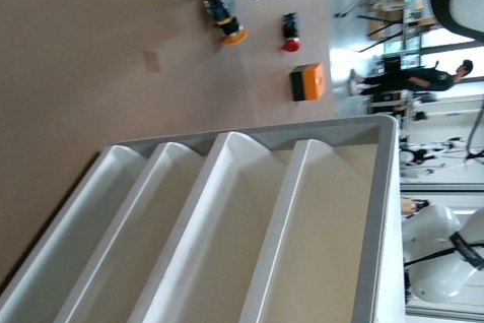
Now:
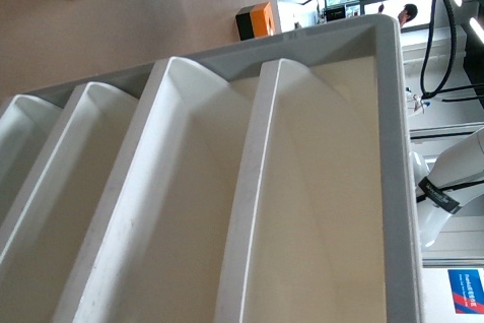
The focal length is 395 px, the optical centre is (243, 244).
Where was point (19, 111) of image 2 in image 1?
[114, 156]
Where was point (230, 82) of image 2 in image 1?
[272, 151]
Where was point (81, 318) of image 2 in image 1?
[153, 310]
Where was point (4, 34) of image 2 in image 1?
[110, 99]
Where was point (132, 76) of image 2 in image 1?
[200, 140]
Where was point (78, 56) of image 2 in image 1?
[158, 113]
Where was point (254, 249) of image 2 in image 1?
[272, 277]
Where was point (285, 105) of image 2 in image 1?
[310, 174]
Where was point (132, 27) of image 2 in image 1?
[201, 88]
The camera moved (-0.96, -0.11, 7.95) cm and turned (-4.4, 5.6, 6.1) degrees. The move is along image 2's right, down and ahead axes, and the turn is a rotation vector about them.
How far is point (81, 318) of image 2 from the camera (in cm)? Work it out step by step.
In image 1: (153, 310)
Lens distortion: small
With the camera's turn undone = (153, 310) rotated by (4.4, -5.6, -6.1) degrees = (119, 292)
Disparity in x = 119 − 81 = 38 px
Pixels from centre = 119 − 243 = -124 px
Depth = (focal length × move right − pixels from centre × move ahead) / disparity = (395 × (-0.96) − (-124) × 7.95) / 38 = (-379.2 − (-985.8)) / 38 = 606.6 / 38 = 16.0 cm
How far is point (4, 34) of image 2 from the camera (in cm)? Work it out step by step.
In image 1: (110, 99)
Lens distortion: small
With the camera's turn undone = (110, 99) rotated by (4.4, -5.6, -6.1) degrees = (43, 75)
Disparity in y = 75 − 34 = 41 px
Pixels from centre = 75 − 244 = -169 px
Depth = (focal length × move down − pixels from centre × move ahead) / disparity = (395 × (-0.11) − (-169) × 7.95) / 41 = (-43.45 − (-1343.55)) / 41 = 1300.1 / 41 = 31.7 cm
